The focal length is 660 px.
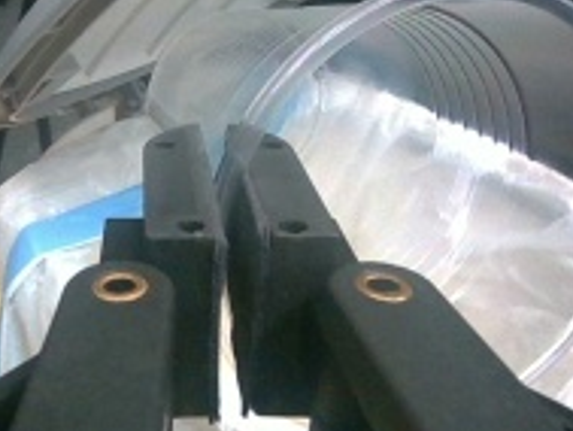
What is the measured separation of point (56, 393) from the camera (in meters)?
0.056

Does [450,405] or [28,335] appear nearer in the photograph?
[450,405]

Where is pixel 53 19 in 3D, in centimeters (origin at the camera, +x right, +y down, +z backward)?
(-5.0, -4.3, -13.4)

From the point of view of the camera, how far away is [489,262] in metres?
0.209

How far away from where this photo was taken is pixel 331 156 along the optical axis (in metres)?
0.200

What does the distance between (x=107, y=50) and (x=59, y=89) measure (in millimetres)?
23

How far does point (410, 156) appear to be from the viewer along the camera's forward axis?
20.8cm

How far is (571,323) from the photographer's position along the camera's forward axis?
0.208 metres

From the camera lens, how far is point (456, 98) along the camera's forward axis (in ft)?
0.677

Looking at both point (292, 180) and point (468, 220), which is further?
point (468, 220)

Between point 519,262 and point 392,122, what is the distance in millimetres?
54

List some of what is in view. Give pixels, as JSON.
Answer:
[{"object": "clear plastic cup", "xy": [447, 83]}]

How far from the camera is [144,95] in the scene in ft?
0.865

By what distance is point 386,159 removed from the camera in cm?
20.6

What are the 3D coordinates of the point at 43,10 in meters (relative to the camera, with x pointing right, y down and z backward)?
(-0.052, -0.044, -0.133)

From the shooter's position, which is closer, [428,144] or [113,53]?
[428,144]
